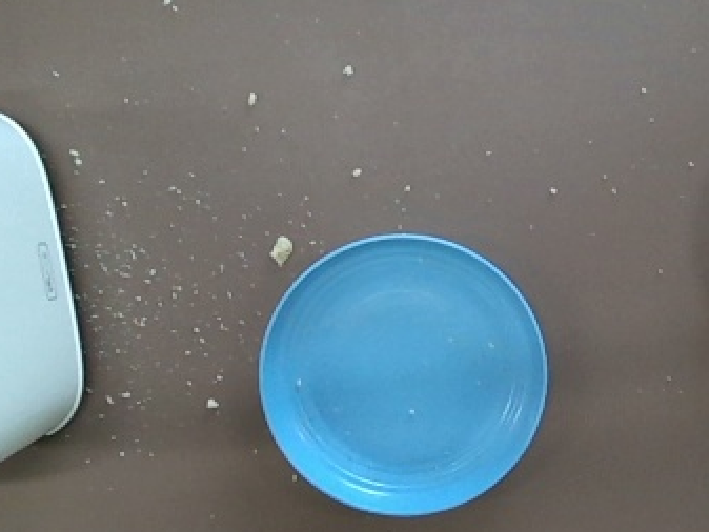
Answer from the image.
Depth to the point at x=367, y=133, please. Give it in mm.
The depth is 569 mm.
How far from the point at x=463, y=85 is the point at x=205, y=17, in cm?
18 cm
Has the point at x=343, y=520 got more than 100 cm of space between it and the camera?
Nope.
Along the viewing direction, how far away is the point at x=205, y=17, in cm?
Roughly 57 cm.
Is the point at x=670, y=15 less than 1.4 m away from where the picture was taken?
Yep.
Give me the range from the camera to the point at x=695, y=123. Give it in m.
Roughly 0.55 m.
